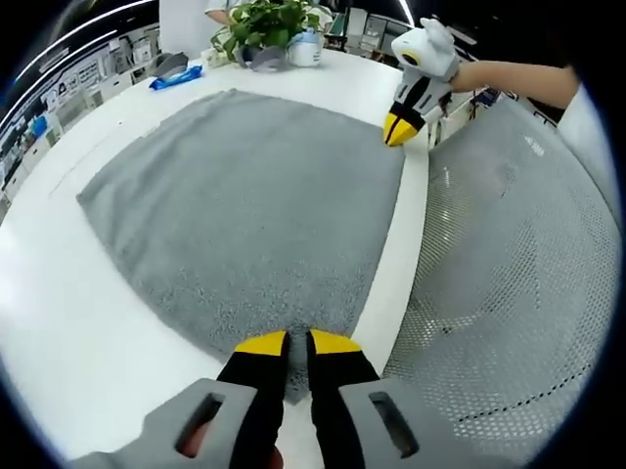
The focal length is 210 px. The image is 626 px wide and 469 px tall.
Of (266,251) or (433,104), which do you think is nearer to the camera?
(266,251)

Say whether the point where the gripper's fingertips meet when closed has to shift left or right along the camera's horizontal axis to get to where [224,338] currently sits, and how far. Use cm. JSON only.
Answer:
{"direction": "left", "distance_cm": 5.0}

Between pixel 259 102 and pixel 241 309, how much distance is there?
0.333 meters

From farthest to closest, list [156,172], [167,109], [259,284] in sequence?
[167,109] → [156,172] → [259,284]

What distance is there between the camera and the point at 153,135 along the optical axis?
0.756 feet

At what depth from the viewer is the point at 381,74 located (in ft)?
2.228

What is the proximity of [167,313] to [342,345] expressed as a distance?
0.118 metres

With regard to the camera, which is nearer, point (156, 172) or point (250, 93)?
point (156, 172)

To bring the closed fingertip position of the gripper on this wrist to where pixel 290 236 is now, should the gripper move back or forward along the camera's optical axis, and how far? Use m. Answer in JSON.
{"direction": "forward", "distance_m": 0.036}

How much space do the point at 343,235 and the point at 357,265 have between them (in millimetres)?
27

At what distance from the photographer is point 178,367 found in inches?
3.82

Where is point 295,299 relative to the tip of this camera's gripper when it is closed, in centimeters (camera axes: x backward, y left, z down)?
(-1.1, 0.4, -0.9)

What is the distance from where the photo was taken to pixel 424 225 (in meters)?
0.189

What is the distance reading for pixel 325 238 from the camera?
0.164 meters

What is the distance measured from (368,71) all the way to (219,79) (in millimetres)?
633

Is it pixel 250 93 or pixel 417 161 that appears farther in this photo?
pixel 250 93

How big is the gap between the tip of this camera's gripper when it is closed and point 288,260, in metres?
0.044

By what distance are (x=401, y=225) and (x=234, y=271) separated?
153 millimetres

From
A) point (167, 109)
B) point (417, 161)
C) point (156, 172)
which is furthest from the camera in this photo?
point (167, 109)

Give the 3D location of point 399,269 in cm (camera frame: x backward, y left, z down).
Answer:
(-15.8, -7.7, 2.6)

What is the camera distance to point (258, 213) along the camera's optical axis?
16.8 cm

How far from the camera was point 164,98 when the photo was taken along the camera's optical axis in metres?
0.332

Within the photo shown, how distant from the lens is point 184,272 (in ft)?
0.437

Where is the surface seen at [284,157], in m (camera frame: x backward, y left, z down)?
(-0.211, 0.024, -0.087)

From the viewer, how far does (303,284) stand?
141mm

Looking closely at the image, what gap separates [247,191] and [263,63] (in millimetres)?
522

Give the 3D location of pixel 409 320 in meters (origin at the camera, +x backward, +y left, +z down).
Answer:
(-0.136, -0.079, 0.064)
